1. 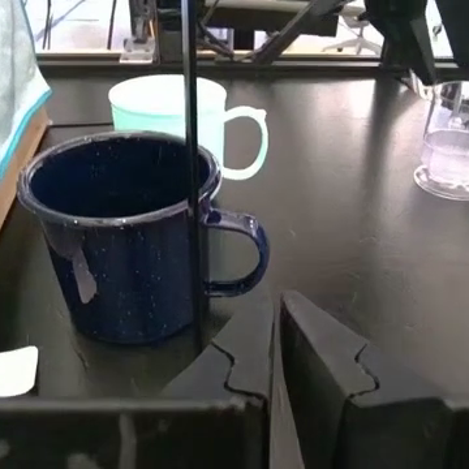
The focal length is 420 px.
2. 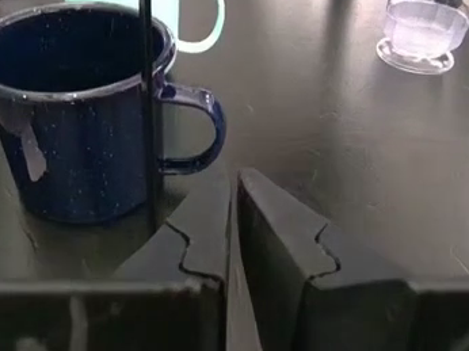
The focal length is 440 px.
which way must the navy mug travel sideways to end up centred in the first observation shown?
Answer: Right
